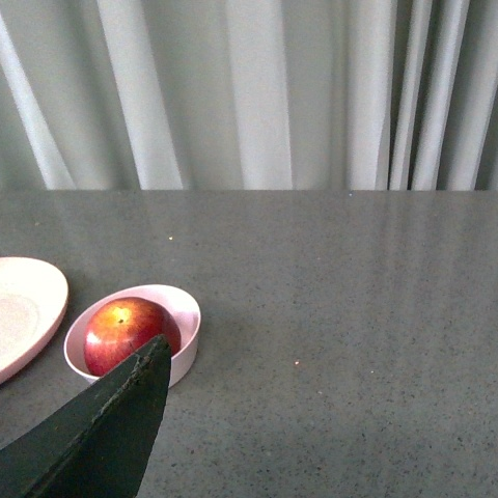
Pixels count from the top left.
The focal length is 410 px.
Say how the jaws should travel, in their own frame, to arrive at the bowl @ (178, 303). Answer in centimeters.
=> The hand-frame displacement from the fingertips to the bowl @ (178, 303) is 13.8 centimeters to the left, 18.2 centimeters down and 25.9 centimeters forward.
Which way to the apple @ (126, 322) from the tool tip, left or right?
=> Left, that's it.
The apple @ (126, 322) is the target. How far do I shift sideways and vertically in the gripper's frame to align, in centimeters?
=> Shift 15.9 centimeters to the left and 15.0 centimeters down.
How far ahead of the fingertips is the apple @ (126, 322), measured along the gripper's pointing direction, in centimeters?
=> About 19.1 centimeters, forward only.
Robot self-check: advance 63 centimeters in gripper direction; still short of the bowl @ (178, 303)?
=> No.
